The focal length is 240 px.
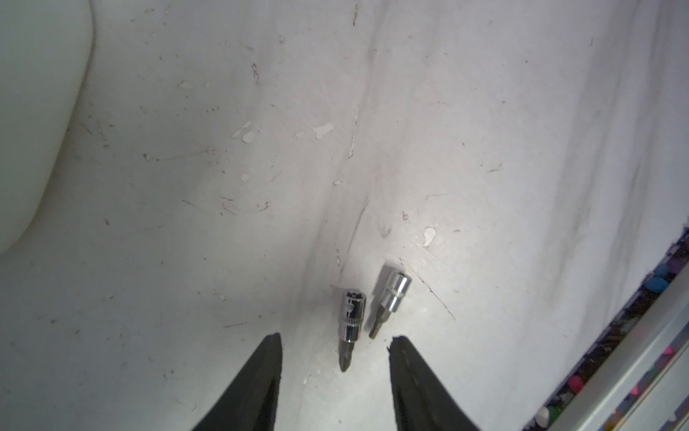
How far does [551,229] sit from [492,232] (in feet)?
0.108

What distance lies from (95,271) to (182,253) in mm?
41

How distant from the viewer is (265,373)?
7.5 centimetres

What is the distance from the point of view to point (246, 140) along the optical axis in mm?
118

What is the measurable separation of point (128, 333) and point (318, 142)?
0.419 ft

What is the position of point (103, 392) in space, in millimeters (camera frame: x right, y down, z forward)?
(-115, 83, 119)

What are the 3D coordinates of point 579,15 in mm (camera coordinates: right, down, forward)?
(126, -96, 126)

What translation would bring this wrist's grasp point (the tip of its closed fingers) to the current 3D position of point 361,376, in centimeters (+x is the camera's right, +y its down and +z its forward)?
(1.2, 3.0, 3.2)

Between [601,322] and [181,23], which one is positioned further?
[601,322]

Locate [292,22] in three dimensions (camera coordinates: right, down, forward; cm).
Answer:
(-2.2, -8.6, 11.7)

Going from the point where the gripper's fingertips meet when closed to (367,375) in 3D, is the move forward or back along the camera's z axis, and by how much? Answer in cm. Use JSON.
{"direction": "forward", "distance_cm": 3.2}

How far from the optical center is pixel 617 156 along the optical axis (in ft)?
0.428

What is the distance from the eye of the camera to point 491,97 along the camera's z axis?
125 mm

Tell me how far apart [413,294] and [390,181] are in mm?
56

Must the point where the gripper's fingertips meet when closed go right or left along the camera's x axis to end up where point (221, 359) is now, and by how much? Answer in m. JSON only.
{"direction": "left", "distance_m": 0.059}

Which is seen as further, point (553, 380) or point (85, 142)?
point (553, 380)

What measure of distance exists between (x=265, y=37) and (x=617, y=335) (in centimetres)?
26.4

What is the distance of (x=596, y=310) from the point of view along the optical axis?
0.439ft

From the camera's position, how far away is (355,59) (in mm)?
119

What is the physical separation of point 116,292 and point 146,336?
0.024 meters

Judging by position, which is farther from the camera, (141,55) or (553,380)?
(553,380)

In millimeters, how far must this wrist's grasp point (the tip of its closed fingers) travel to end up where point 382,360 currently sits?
45

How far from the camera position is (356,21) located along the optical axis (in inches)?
4.67

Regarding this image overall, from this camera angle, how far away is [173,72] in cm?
11.4

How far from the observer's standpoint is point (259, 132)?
11.8cm
